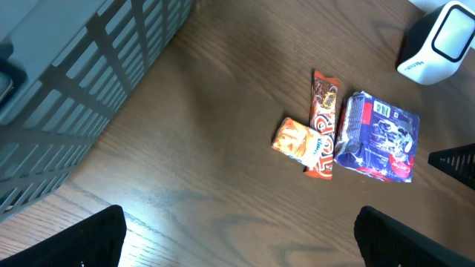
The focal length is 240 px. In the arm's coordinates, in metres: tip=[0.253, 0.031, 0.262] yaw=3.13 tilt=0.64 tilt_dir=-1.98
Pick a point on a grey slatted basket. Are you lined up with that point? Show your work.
Grey slatted basket: at (56, 116)
Going straight down, the gripper lands at: (187, 179)
Error right in the picture ≈ -0.106 m
Error up in the picture ≈ 0.055 m
Picture right, in the arm's axes = (cos(yaw), sin(yaw)) = (cos(3.13), sin(3.13)) = (-1.000, 0.012)
Picture up, in the arm's axes = (-sin(yaw), cos(yaw)) = (-0.012, -1.000)
Move = error right × picture right + error up × picture up = -0.106 × (-1.000, 0.012) + 0.055 × (-0.012, -1.000) = (0.105, -0.056) m
New position = tip + move = (0.253, 0.031) + (0.105, -0.056) = (0.358, -0.025) m
Length of the move = √(0.105² + (-0.056)²) = 0.119 m
Lined up (within 0.02 m)? 0.119 ≥ 0.02, so no
